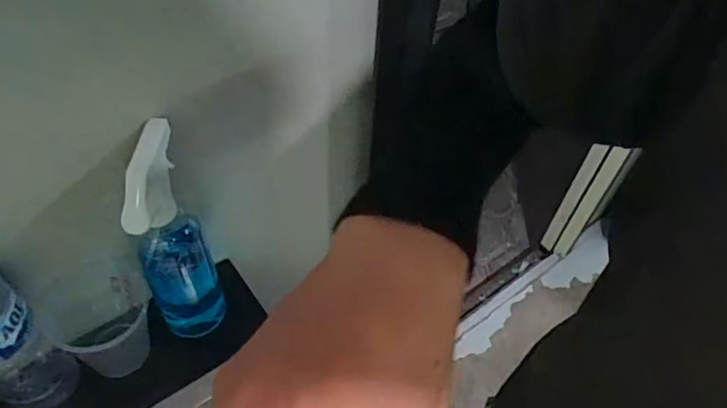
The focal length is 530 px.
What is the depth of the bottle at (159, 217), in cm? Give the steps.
Opposite edges: (143, 126), (210, 333)
Actual size ≈ 19.7 cm
Size in the image = √((210 − 143)² + (333 − 126)²) = 218 px
Depth = focal length × actual size / size in the image = 530 × 19.7 / 218 = 47.9 cm
